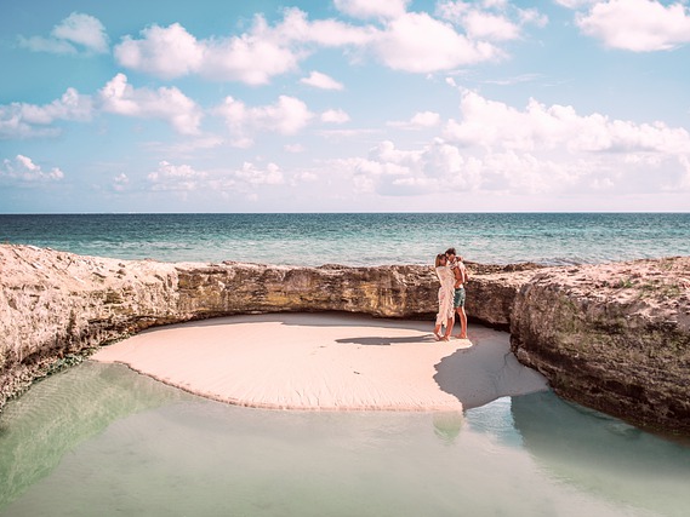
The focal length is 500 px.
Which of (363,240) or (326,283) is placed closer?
(326,283)

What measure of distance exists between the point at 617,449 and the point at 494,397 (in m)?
1.67

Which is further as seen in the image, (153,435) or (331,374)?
(331,374)

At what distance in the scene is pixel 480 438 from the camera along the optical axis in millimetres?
5681

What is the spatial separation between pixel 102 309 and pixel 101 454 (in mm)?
3614

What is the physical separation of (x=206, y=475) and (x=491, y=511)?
2663mm

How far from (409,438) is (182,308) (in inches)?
221

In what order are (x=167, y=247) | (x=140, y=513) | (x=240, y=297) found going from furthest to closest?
(x=167, y=247) > (x=240, y=297) > (x=140, y=513)

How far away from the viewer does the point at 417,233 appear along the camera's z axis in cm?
4398

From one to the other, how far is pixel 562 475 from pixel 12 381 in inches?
259

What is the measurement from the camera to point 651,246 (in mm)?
32404

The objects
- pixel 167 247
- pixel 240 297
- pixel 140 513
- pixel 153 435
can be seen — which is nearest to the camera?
pixel 140 513

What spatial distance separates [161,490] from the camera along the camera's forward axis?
4603mm

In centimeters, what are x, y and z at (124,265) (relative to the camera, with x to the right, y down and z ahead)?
(-401, 13, 909)

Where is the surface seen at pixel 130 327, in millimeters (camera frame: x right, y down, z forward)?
(-3879, 1250, 9054)

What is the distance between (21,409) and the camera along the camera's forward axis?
6272 millimetres

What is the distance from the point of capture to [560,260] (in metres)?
22.6

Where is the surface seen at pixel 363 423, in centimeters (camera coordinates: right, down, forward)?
(22, 198, 602)

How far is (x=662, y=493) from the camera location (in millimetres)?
4639

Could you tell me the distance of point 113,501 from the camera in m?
4.44

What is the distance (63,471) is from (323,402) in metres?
2.94

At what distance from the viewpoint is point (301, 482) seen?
4.75 m

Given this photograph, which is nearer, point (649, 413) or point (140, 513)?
point (140, 513)
